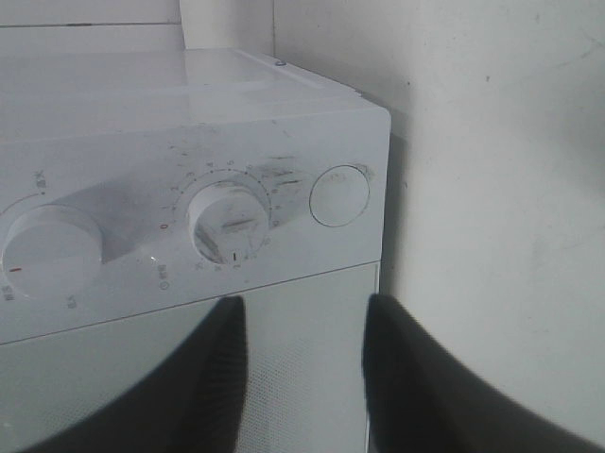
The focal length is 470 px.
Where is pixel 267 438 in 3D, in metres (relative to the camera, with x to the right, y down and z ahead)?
(-0.022, 0.147, 0.303)

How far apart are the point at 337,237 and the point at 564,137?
0.125 m

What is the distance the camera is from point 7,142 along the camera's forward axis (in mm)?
187

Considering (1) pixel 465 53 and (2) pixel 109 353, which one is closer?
(1) pixel 465 53

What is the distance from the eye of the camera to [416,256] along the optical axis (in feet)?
0.906

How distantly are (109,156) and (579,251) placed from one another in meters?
0.189

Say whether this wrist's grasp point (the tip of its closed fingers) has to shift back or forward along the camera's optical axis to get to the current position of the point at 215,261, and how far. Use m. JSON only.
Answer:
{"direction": "forward", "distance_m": 0.101}

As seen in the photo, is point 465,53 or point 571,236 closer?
point 571,236

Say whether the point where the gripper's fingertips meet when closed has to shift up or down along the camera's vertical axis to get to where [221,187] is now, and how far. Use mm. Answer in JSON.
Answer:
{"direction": "up", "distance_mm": 41}

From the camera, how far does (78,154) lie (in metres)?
0.198

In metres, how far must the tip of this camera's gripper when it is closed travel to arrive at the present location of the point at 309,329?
0.168

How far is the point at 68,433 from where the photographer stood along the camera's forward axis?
64mm

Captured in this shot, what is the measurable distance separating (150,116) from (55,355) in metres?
0.124

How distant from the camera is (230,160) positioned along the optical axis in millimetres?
223

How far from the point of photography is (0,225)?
0.649 feet

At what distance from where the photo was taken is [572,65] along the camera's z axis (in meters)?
0.165

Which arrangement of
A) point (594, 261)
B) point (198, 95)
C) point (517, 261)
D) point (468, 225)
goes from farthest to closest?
point (198, 95) → point (468, 225) → point (517, 261) → point (594, 261)

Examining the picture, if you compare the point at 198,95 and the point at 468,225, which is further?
the point at 198,95

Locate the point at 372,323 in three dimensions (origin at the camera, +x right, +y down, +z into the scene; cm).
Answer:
(1.6, 2.6, 10.6)

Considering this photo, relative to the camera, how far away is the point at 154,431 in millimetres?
63

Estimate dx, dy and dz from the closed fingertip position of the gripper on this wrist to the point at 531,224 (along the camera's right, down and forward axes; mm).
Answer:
(92, -25, 71)

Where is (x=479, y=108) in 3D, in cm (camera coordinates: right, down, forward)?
(7.9, -4.4, 21.0)

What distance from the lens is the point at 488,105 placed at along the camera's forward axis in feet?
0.672

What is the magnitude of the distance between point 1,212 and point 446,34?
0.211 metres

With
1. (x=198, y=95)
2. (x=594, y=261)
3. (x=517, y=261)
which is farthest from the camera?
(x=198, y=95)

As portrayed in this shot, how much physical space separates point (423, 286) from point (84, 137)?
0.193 m

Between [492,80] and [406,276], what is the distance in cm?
13.1
